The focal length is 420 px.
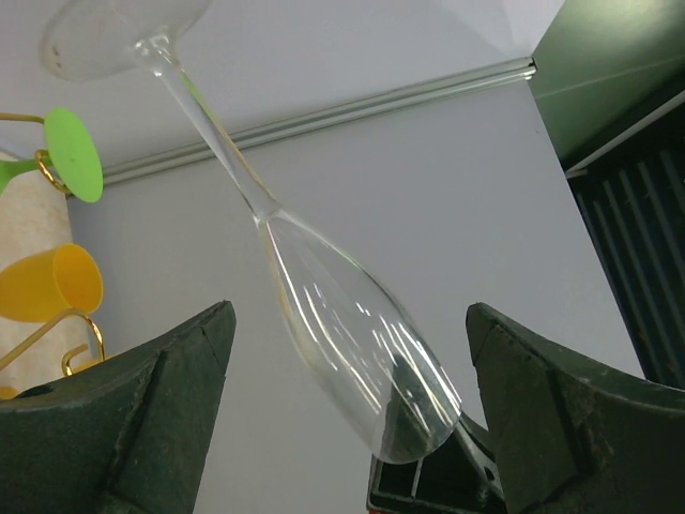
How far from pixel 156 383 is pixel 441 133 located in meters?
0.85

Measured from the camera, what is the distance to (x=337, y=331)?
17.8 centimetres

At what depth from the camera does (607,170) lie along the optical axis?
6.910ft

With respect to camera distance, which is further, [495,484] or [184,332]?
[495,484]

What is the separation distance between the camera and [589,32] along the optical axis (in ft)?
3.69

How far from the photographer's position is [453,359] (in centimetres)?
78.0

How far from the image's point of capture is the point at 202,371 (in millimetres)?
117

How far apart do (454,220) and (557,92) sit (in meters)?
0.90

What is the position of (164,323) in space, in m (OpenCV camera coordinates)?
(-0.350, 0.126, 0.793)

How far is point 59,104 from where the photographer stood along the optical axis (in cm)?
61.0

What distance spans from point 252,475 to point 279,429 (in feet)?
0.31

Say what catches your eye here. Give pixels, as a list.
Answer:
- wine glass (321, 310)

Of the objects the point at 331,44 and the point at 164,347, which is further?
the point at 331,44

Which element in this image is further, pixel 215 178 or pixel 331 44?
pixel 215 178

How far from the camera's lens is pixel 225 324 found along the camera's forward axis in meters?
0.14

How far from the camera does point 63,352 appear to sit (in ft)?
2.15

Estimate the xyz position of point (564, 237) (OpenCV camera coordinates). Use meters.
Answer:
(0.426, -0.040, 0.817)

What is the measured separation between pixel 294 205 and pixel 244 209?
10.0cm
